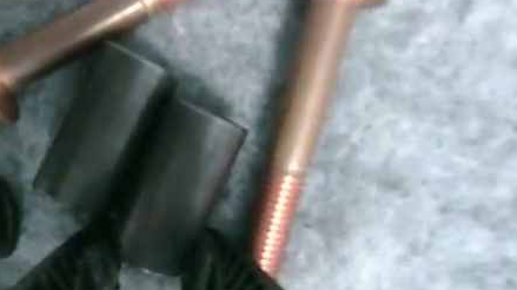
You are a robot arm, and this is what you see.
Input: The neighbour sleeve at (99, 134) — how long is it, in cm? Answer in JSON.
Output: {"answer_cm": 4}
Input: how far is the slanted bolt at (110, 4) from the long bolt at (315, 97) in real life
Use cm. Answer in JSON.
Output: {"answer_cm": 5}
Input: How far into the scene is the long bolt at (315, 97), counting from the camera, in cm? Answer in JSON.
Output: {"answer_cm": 12}
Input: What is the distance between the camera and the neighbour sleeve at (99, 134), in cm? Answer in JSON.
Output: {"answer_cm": 11}
